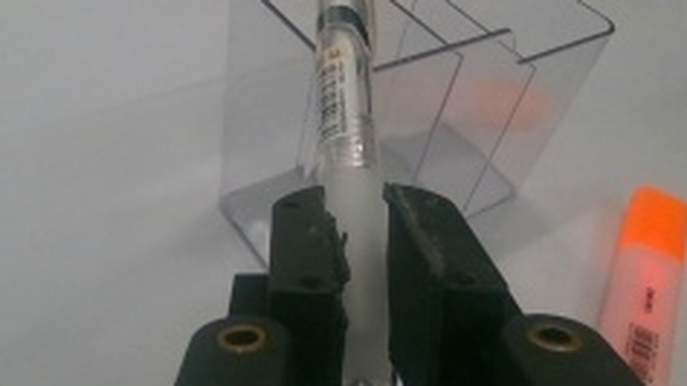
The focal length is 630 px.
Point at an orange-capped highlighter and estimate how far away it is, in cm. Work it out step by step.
Position in the image: (647, 262)
Endpoints: (609, 286), (675, 295)
Apparent size = sqrt((675 - 609)^2 + (295 - 286)^2) = 67 px
True size ≈ 2.4 cm
Distance from the camera = focal length * true size / apparent size = 630 * 2.4 / 67 = 22.6 cm
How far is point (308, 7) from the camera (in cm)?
21.0
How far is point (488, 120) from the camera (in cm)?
21.3
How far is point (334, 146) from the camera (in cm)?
11.4
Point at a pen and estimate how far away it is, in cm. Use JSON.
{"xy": [346, 158], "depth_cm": 11.0}
